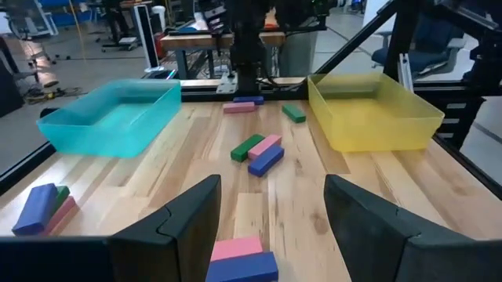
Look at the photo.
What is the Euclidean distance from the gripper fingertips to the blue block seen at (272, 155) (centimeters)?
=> 31.7 cm.
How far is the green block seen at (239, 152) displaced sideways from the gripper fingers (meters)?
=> Left by 0.034 m.
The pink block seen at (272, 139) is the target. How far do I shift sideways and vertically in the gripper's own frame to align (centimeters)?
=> Right by 2.5 cm / down by 9.7 cm.
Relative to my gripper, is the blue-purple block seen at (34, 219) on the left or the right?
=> Left.
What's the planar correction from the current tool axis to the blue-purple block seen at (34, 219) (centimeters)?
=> Left by 25.6 cm / down by 12.2 cm.
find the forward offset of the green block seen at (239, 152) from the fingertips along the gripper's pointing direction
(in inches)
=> 12.2 in.
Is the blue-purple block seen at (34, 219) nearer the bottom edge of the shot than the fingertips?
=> Yes.
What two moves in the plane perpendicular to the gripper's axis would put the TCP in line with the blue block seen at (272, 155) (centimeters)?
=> Right by 2.2 cm / down by 10.9 cm.
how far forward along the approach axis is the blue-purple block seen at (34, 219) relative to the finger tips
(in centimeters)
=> 13.9 cm.
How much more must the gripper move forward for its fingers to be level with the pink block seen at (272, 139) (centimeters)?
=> 34.2 cm.
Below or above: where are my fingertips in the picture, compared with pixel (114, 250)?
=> Above.
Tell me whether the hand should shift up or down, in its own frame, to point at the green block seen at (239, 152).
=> Down.
